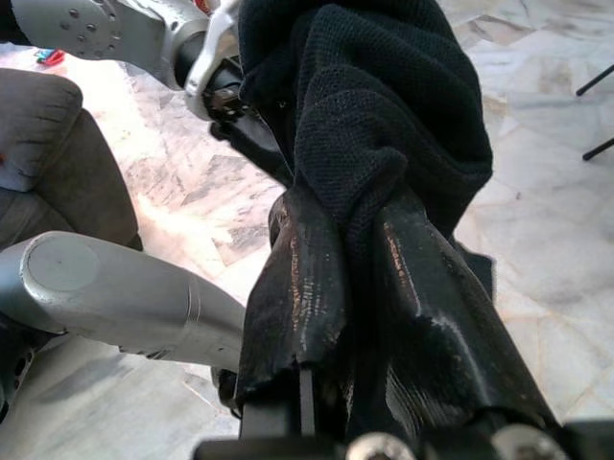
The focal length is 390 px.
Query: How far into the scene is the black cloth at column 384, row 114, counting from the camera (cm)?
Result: The black cloth at column 384, row 114 sits about 8.4 cm away.
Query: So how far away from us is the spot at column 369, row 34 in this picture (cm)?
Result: Somewhere near 9.3 cm.
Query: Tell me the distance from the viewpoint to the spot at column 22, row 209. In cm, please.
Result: 79.2 cm or so.
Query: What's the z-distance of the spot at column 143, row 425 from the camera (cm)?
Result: The camera is 84.7 cm from the spot at column 143, row 425.
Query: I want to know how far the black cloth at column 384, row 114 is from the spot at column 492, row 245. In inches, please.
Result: Close to 41.5 in.
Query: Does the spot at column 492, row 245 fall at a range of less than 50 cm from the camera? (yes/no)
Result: No
